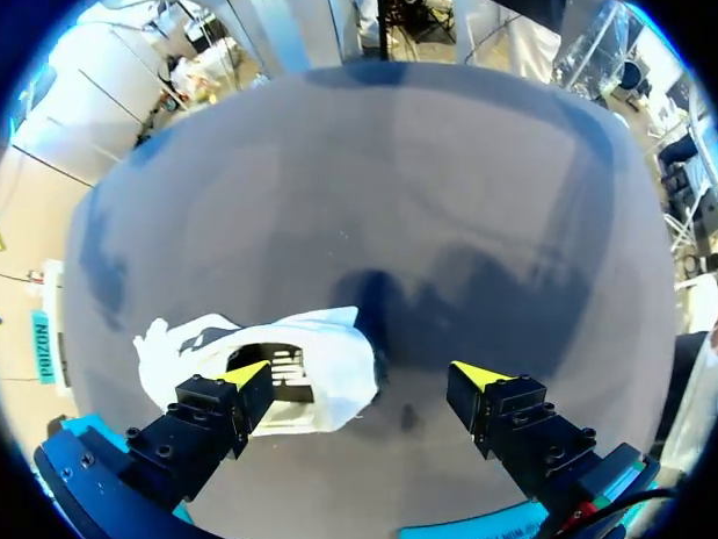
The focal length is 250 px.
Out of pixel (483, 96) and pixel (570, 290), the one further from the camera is pixel (483, 96).
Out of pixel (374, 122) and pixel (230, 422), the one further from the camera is pixel (374, 122).
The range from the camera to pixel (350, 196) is 24.0 centimeters.
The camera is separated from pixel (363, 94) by 26.1 centimeters.
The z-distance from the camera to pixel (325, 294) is 22.8 centimeters.
